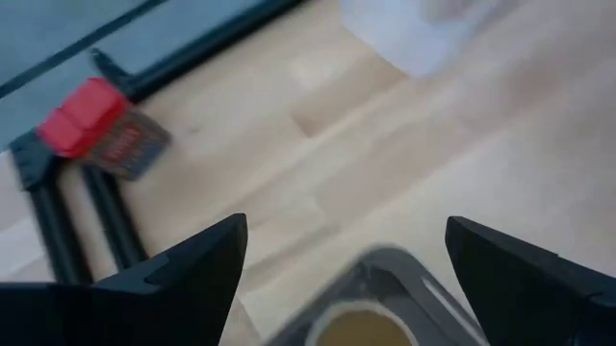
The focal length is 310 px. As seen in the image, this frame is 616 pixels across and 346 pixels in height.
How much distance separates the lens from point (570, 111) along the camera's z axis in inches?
11.69

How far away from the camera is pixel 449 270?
26.8 cm

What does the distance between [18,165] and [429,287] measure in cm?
41.1

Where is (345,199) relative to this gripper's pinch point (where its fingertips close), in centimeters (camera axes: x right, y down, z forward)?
(2.2, 0.3, 18.3)

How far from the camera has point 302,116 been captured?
0.321 meters

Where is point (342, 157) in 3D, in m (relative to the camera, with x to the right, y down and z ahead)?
(0.031, -0.019, 0.305)

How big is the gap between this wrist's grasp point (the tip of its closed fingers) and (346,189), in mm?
188

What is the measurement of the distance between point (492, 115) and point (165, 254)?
1.054 ft

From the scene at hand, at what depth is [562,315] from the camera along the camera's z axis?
61 mm

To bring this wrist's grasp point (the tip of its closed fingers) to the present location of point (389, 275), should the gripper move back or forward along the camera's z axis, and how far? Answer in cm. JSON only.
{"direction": "forward", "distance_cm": 16.1}

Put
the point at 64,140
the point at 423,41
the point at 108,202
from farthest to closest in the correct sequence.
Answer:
the point at 423,41 > the point at 108,202 > the point at 64,140

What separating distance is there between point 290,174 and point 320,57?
13.6cm

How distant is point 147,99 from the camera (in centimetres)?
34.4

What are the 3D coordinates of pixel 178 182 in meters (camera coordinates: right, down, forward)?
(-0.133, 0.006, 0.313)

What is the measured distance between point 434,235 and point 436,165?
0.217ft

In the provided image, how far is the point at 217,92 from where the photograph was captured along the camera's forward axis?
338 mm

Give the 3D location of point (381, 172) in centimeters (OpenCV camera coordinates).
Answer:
(6.7, -0.4, 29.7)

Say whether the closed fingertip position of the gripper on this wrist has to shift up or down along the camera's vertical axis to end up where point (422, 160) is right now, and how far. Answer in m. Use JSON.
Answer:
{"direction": "up", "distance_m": 0.034}

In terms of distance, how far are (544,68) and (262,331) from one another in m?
0.372

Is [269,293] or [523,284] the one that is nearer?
[523,284]

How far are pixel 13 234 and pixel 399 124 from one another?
1.339 ft

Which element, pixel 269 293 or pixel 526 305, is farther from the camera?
pixel 269 293

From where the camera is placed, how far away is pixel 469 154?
0.964 feet

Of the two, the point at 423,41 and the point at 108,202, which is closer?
the point at 108,202

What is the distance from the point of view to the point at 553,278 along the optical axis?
63 mm

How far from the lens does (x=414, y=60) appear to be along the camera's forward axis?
1.072 feet

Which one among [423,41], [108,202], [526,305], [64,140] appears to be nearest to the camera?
[526,305]
